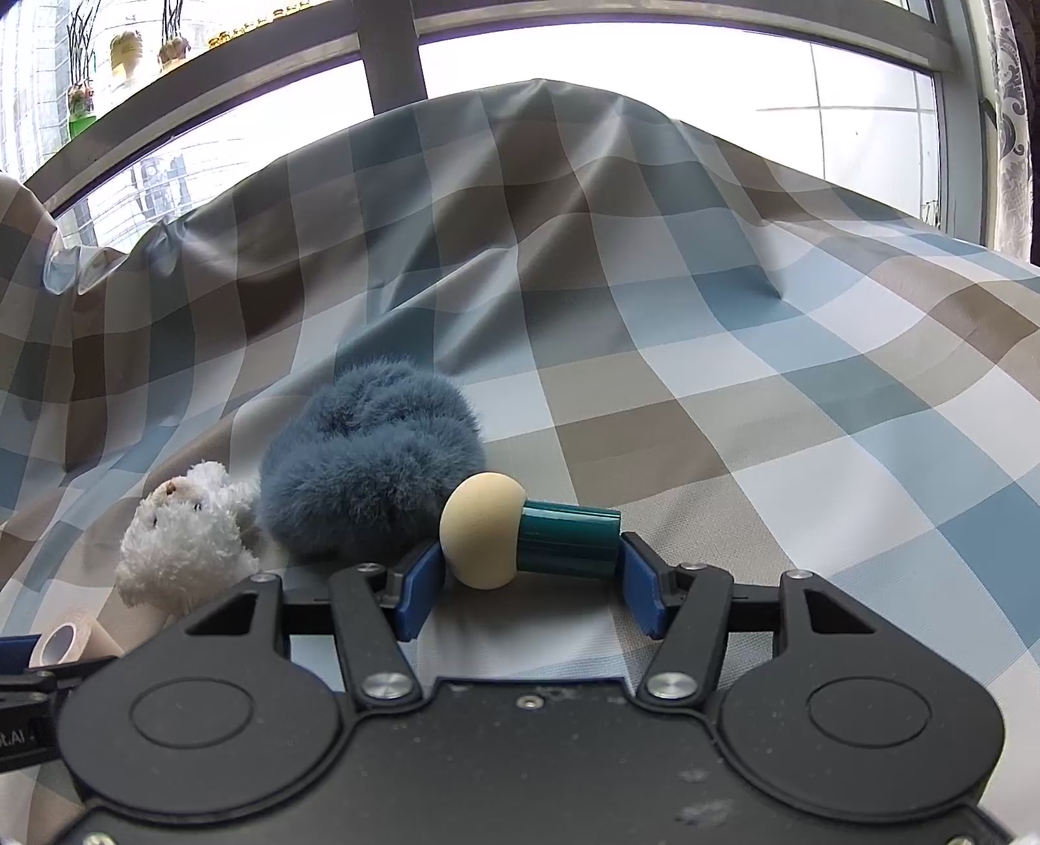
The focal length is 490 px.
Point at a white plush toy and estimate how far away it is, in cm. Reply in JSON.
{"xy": [182, 552], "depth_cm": 14.3}
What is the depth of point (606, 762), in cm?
4.7
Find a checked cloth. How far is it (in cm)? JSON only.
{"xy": [684, 333], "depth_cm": 28.9}
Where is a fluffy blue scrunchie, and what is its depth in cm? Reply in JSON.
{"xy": [359, 480], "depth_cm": 15.0}
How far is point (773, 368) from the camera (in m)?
0.24
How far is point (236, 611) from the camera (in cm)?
8.1
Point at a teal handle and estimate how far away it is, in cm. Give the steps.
Position in the image: (561, 538)
Endpoints: (519, 535), (619, 545)
Apparent span = sqrt((619 - 519)**2 + (545 - 535)**2) = 100 px
Actual span ~ 2.9 cm
Distance from the camera = focal length * actual span / apparent span = 490 * 2.9 / 100 = 14.2 cm
